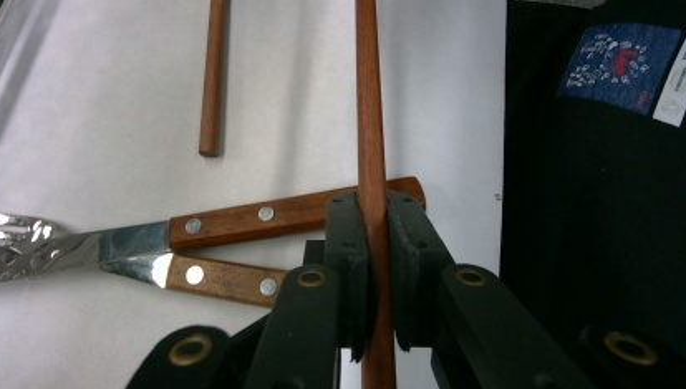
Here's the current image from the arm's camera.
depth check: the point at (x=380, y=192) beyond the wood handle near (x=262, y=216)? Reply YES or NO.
NO
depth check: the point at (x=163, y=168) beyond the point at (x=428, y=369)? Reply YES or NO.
YES
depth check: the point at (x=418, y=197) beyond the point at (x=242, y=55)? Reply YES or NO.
NO
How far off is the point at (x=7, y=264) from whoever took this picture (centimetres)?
13.0 cm
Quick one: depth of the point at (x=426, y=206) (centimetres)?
15.1 cm
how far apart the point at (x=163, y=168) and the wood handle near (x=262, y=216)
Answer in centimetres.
5.4 cm
